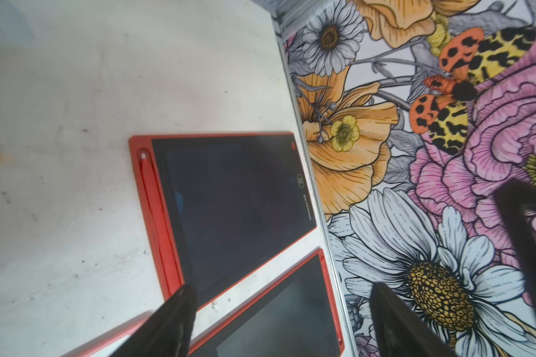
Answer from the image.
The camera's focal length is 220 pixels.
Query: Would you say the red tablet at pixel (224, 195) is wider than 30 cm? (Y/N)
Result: N
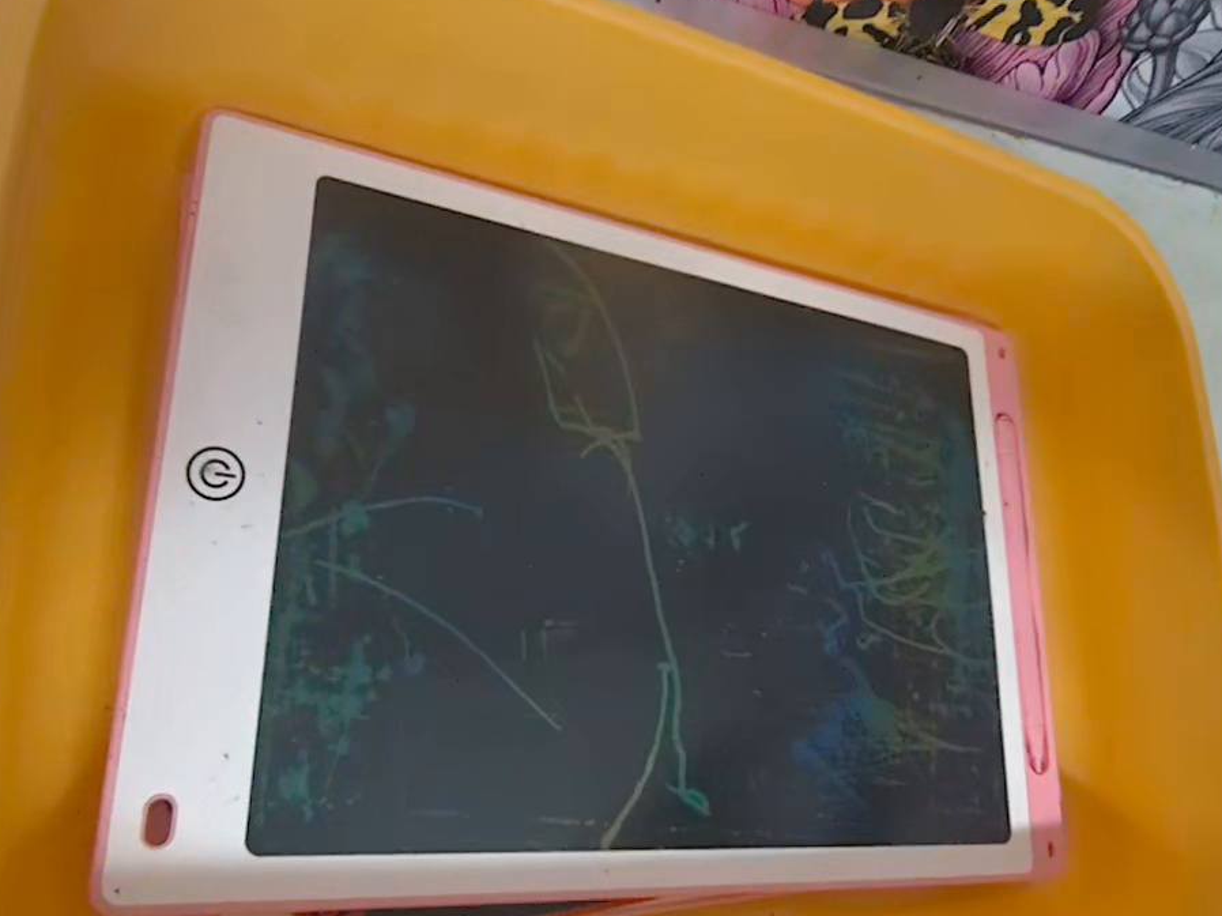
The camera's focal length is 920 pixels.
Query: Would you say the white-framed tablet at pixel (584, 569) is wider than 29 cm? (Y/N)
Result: N
